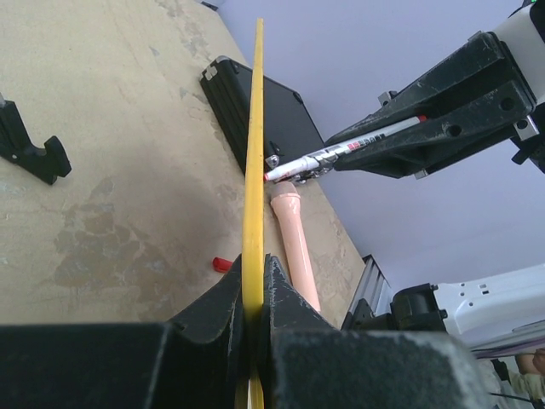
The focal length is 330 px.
<question>How far is the black clip at (33, 148) away from pixel (21, 330)? Round it.</question>
<answer>28 centimeters</answer>
<question>The black clip at (33, 148) and pixel (411, 324): which of them is farther from the lens?</question>
<answer>pixel (411, 324)</answer>
<question>For pixel (83, 106) and pixel (329, 129), which is farther from the camera?</question>
<answer>pixel (329, 129)</answer>
<question>Depth of pixel (36, 296) from the viewer? Round it.</question>
<answer>23 centimeters</answer>
<question>how far apart pixel (411, 324) and pixel (137, 52)
Round it.</question>
<answer>55 centimeters</answer>
